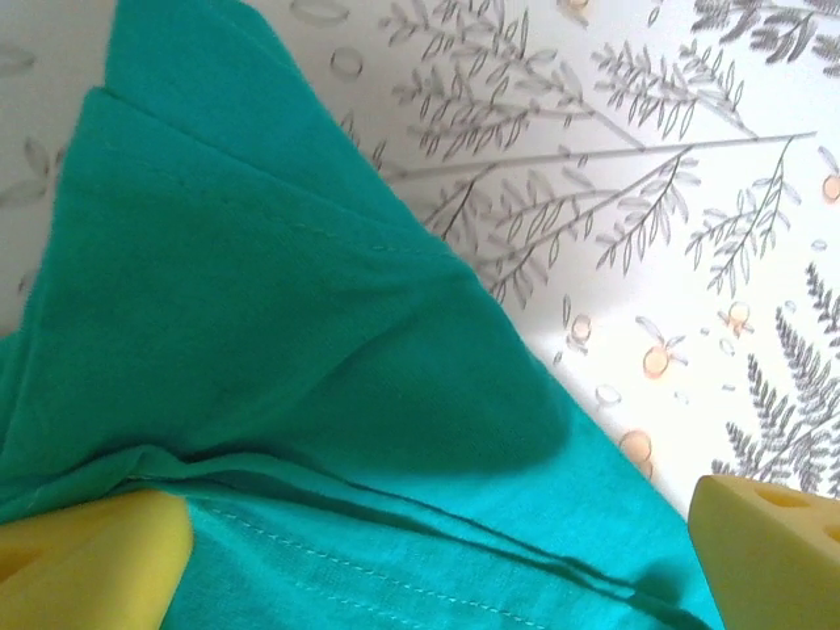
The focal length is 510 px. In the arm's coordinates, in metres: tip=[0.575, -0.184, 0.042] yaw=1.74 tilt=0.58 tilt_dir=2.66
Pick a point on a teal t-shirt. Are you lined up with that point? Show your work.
Teal t-shirt: pixel (263, 328)
Going straight down, the gripper lands at: (410, 481)
Gap right in the picture ≈ -0.029 m
Gap up in the picture ≈ 0.032 m
Picture right, in the arm's axes = (cos(yaw), sin(yaw)) = (cos(1.74), sin(1.74)) = (-0.168, 0.986)
Picture up, in the arm's axes = (-sin(yaw), cos(yaw)) = (-0.986, -0.168)
Move = gap right × picture right + gap up × picture up = -0.029 × (-0.168, 0.986) + 0.032 × (-0.986, -0.168) = (-0.027, -0.034) m
New position = tip + move = (0.575, -0.184) + (-0.027, -0.034) = (0.548, -0.218) m
Distance to move = √((-0.027)² + (-0.034)²) = 0.043 m
Lined up (within 0.02 m)? 0.043 ≥ 0.02, so no
